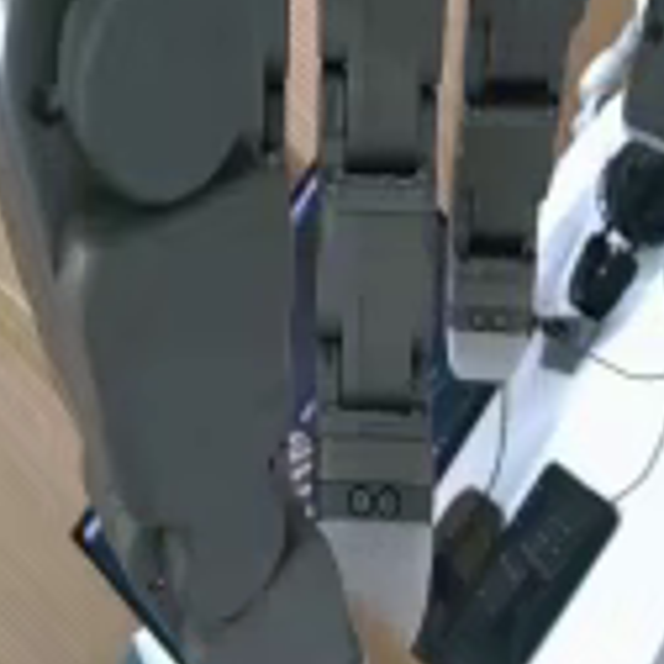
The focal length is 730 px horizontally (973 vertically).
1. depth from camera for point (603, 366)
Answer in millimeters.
892 mm
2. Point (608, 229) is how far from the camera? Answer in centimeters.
101.8 cm
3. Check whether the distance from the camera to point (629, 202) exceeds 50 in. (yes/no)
no
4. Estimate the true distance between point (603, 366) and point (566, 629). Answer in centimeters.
31.4 cm
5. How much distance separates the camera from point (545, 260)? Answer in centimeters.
102.7 cm
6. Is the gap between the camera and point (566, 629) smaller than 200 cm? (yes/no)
yes
